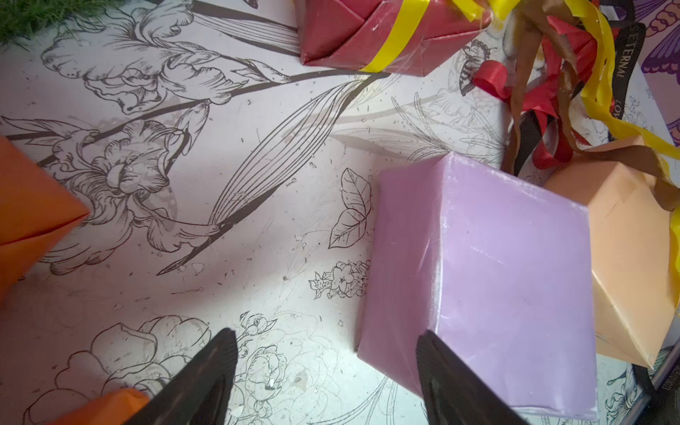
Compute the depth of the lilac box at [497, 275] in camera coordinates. 13.9 centimetres
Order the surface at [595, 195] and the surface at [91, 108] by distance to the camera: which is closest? the surface at [91, 108]
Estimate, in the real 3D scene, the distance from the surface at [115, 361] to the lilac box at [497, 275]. 23.2 centimetres
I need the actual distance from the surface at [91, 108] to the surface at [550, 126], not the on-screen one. 45.5 centimetres
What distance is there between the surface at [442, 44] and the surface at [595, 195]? 17.5 centimetres
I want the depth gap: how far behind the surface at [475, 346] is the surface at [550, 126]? 16.6 centimetres
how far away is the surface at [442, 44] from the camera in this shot 19.1 centimetres
